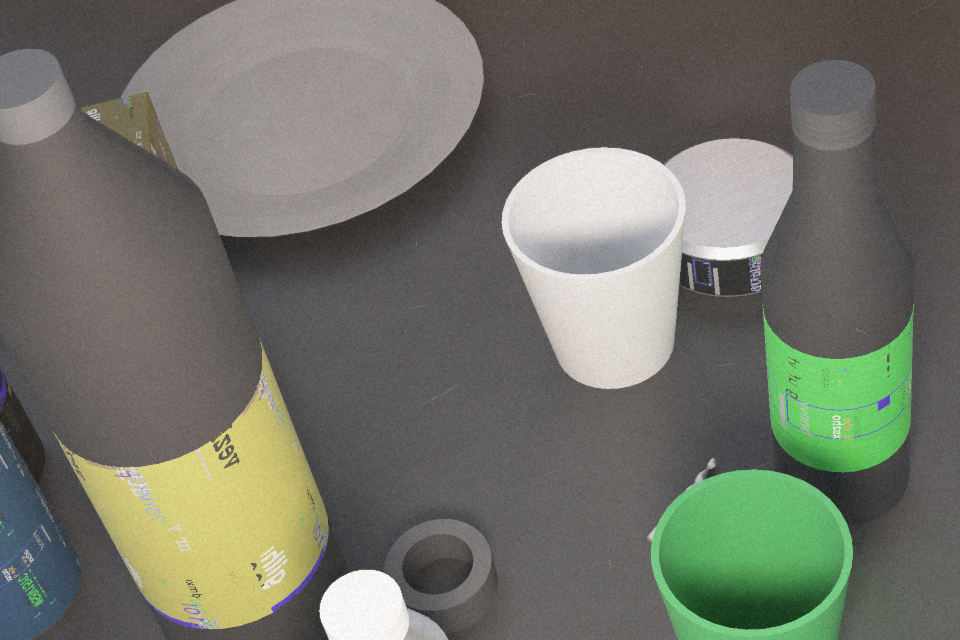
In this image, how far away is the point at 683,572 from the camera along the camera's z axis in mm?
712

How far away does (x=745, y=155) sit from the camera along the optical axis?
911mm

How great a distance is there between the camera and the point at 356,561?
32.55 inches

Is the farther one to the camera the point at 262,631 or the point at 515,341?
the point at 515,341

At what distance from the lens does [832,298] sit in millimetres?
691

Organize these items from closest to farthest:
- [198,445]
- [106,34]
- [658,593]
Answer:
[198,445]
[658,593]
[106,34]

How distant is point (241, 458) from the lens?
70.1cm

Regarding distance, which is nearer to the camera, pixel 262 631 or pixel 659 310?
pixel 262 631

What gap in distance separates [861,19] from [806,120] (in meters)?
0.399

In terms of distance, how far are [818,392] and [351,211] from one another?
0.317 m

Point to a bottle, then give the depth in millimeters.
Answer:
(154, 372), 647 millimeters

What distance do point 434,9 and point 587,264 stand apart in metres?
0.243

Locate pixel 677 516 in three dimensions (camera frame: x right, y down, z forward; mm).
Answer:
(76, 76, 695)

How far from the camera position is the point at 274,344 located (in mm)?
925

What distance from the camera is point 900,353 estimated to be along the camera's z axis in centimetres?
72.4

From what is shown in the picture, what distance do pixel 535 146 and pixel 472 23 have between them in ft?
0.391

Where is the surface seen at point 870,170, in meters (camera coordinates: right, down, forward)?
(0.144, -0.055, 0.664)

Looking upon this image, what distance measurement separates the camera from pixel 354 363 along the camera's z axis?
2.978 feet
